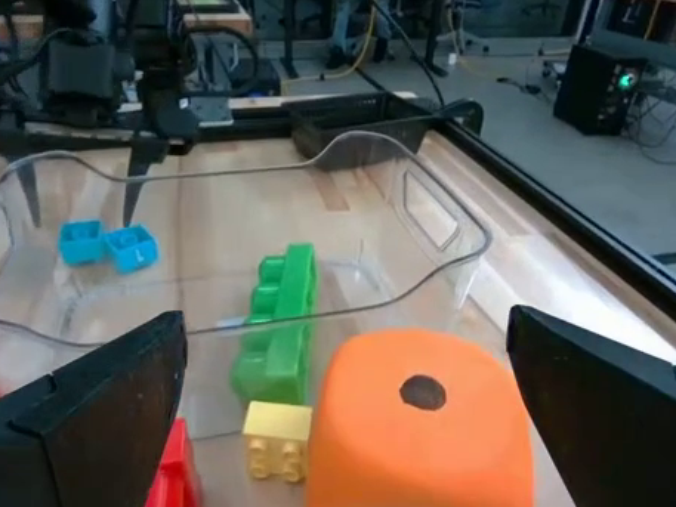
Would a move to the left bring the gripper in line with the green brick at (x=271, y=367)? yes
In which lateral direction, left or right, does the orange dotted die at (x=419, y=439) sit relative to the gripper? The answer is right.
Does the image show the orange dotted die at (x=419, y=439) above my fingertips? No.
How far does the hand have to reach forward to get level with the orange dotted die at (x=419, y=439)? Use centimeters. Looks like 4.0 centimeters.
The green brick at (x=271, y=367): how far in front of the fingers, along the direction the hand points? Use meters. About 0.120 meters, forward only.
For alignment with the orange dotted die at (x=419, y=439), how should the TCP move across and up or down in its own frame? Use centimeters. Move 2.7 centimeters to the right and 6.5 centimeters down.
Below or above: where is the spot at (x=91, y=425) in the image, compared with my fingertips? The spot at (x=91, y=425) appears below the fingertips in the image.
